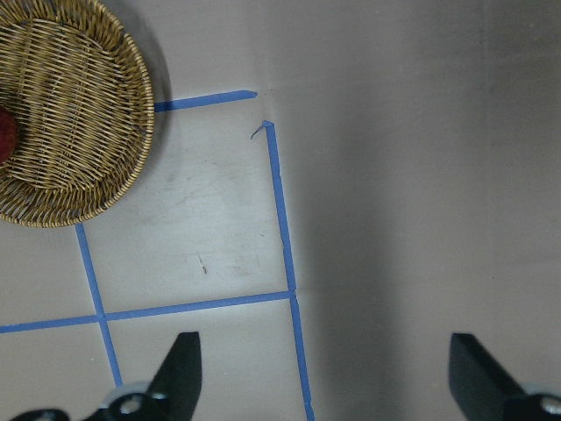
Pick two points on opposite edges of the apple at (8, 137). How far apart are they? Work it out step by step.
True size ≈ 4.8 cm
Edges: (8, 112), (8, 158)
Size in the image = 158 − 112 = 46 px
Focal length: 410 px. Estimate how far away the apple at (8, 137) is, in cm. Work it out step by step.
Depth = focal length × true size ÷ size in the image = 410 × 4.8 ÷ 46 = 42.8 cm
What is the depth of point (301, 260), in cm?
48.6
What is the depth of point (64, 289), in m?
0.49
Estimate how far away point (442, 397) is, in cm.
53.4
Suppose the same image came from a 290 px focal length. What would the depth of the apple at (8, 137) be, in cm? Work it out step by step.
Depth = focal length × true size ÷ size in the image = 290 × 4.8 ÷ 46 = 30.3 cm
